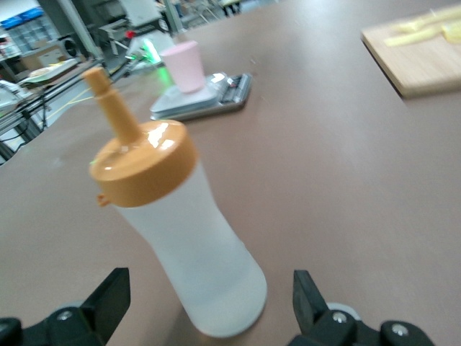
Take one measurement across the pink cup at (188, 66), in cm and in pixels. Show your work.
Real size: about 6.7 cm
Edge pixels: (170, 74), (201, 61)
Apparent size = sqrt((201 - 170)^2 + (74 - 61)^2) = 34 px
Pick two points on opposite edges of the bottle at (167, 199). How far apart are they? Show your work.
Real size: about 4.7 cm
Edge pixels: (127, 221), (206, 179)
Apparent size = sqrt((206 - 127)^2 + (221 - 179)^2) = 89 px
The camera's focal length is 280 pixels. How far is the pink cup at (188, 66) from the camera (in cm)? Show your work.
Depth = focal length * real size / apparent size = 280 * 6.7 / 34 = 55.2 cm
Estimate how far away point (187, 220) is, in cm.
14.6
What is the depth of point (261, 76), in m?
0.639
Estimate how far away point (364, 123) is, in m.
0.376
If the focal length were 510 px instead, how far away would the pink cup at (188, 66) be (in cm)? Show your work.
Depth = focal length * real size / apparent size = 510 * 6.7 / 34 = 100.5 cm
